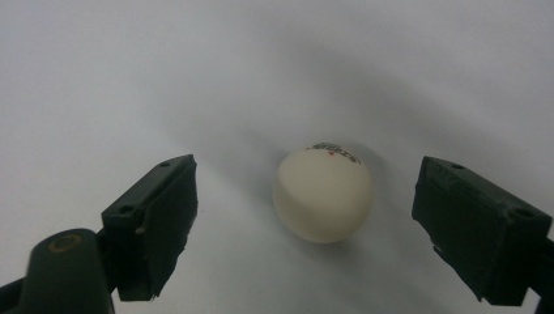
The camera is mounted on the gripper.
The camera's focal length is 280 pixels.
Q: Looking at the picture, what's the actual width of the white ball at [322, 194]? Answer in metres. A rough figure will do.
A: 0.04 m
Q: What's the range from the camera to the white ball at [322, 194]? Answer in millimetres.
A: 99 mm
